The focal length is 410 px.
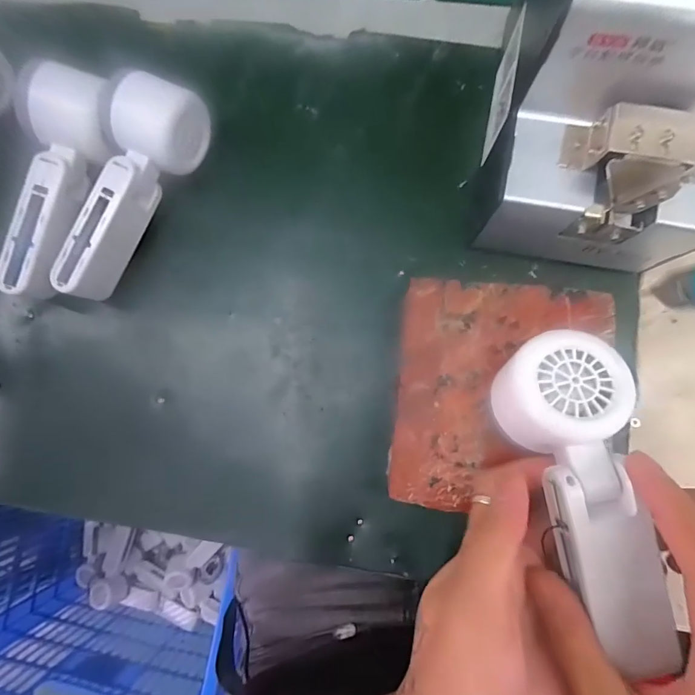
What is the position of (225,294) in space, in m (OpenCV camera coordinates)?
(-0.094, -0.041, 0.313)

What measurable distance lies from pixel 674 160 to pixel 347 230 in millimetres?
200

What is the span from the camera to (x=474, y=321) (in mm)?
262

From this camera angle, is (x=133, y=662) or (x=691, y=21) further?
(x=133, y=662)

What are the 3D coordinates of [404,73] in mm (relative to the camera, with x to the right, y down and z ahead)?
(45, -213, 317)

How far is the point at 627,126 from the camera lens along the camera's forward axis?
0.678 feet

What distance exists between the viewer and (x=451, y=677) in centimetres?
16.2

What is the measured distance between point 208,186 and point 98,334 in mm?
145

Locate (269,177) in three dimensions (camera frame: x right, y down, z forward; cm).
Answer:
(-6.2, -13.6, 32.4)

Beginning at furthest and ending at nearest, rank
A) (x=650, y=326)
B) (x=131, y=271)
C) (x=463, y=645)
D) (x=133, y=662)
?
(x=133, y=662) → (x=131, y=271) → (x=650, y=326) → (x=463, y=645)

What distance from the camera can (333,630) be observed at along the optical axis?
1.243 feet

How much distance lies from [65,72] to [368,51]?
0.723 feet

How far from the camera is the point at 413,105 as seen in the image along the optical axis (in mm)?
319

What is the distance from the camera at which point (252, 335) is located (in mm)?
307

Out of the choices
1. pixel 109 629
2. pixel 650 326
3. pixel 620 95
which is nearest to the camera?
pixel 620 95

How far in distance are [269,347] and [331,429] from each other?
76mm

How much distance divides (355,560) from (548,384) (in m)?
0.179

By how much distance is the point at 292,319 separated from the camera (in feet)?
1.013

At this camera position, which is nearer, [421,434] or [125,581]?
[421,434]

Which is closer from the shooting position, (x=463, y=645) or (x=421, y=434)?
(x=463, y=645)

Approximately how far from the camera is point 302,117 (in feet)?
1.068

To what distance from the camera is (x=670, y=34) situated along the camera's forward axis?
0.581 ft

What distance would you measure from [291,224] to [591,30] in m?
0.211
